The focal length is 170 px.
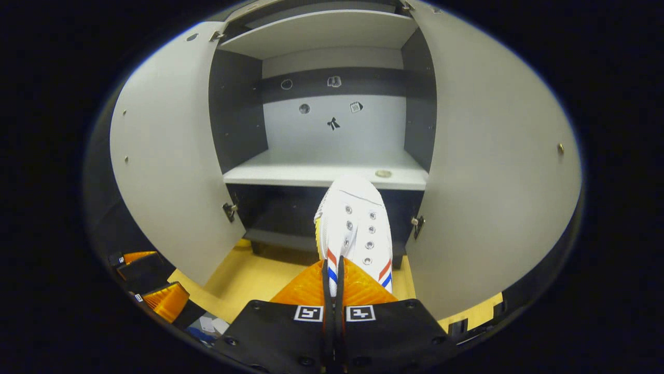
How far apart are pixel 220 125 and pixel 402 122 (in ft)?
1.78

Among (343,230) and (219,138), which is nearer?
(343,230)

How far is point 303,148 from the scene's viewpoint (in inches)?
22.24

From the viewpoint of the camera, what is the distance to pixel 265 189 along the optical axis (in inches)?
21.70

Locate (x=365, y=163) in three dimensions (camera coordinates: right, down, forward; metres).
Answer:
(0.080, -0.075, 0.396)

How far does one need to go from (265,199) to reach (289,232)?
19.1 cm

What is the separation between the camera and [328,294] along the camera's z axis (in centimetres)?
8.5

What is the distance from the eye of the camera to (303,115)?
1.644 feet

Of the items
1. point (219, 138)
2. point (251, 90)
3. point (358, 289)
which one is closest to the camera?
point (358, 289)

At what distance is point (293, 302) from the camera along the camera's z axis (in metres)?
0.07

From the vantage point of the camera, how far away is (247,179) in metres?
0.33

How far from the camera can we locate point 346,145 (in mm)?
543

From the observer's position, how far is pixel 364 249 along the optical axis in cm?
15.4

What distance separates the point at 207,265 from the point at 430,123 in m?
0.59

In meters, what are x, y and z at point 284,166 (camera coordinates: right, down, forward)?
(-0.122, -0.067, 0.393)

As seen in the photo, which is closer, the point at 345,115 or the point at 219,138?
the point at 219,138

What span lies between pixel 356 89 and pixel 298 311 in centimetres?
57.8

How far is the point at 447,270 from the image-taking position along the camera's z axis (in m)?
0.17

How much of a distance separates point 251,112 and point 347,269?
0.55 m

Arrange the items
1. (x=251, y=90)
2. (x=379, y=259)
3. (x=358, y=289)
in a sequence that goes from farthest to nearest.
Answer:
(x=251, y=90) → (x=379, y=259) → (x=358, y=289)

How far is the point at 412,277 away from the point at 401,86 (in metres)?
0.61

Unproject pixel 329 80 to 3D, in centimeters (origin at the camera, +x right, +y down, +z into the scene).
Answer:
(-1.2, -40.4, 42.2)

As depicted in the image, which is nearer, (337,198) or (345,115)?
(337,198)
